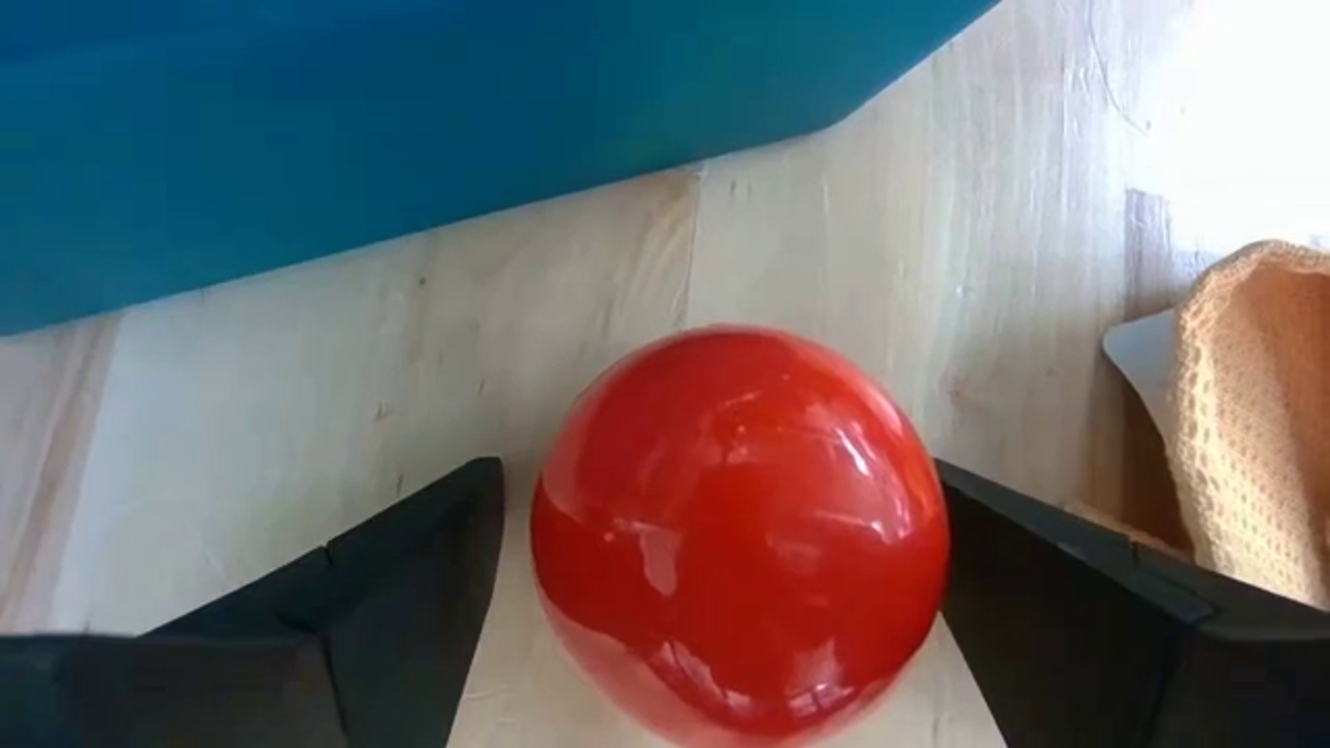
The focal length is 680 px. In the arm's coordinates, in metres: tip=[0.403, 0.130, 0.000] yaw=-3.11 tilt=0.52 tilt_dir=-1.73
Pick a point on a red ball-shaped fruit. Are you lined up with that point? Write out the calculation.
Red ball-shaped fruit: at (736, 532)
Where the gripper would land: (725, 488)
Gap right in the picture ≈ -0.006 m
Gap up in the picture ≈ -0.004 m
Picture right, in the arm's axes = (cos(yaw), sin(yaw)) = (cos(-3.11), sin(-3.11)) = (-1.000, -0.032)
Picture up, in the arm's axes = (-sin(yaw), cos(yaw)) = (0.032, -1.000)
Move = gap right · picture right + gap up · picture up = -0.006 · (-1.000, -0.032) + (-0.004) · (0.032, -1.000) = (0.006, 0.004) m
New position = tip + move = (0.403, 0.130) + (0.006, 0.004) = (0.409, 0.134) m
Length of the move = √(0.006² + 0.004²) = 0.007 m
Lined up (within 0.02 m)? 0.007 < 0.02, so yes
